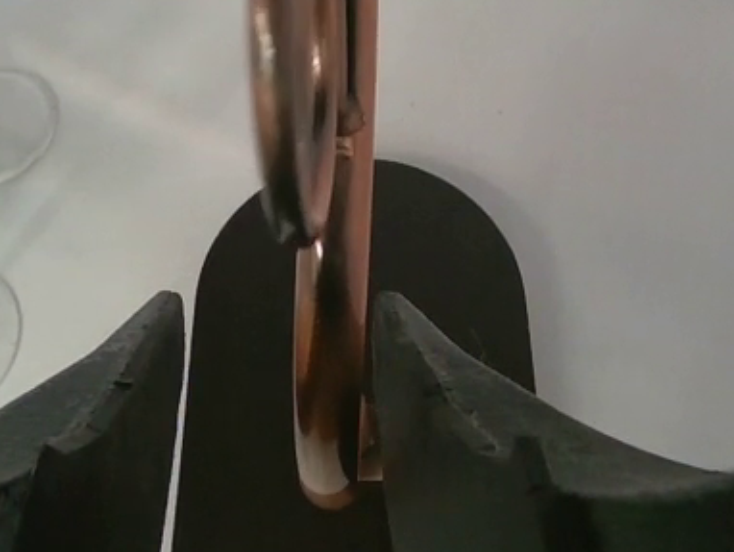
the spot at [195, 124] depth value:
33.1 centimeters.
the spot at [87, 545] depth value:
7.6 centimeters.
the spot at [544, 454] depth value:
7.7 centimeters.
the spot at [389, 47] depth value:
34.5 centimeters.
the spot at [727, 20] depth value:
34.6 centimeters.
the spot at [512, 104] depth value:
33.0 centimeters.
